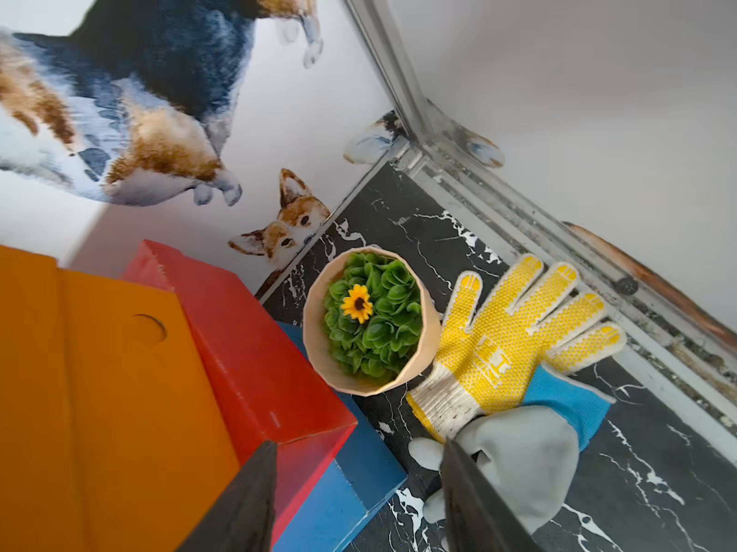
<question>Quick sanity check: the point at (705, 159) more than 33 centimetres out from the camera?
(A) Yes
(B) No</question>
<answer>B</answer>
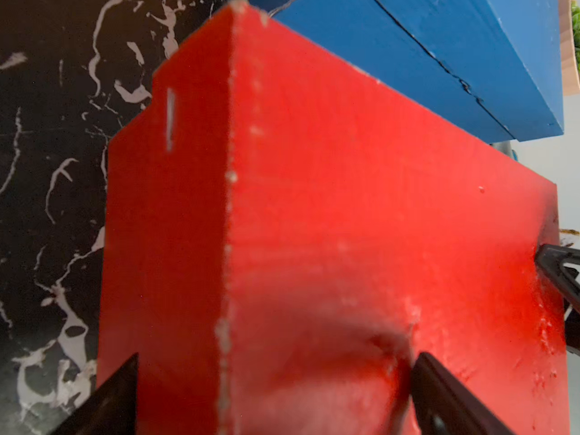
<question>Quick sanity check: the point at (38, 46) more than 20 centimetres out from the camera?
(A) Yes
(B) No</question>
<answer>B</answer>
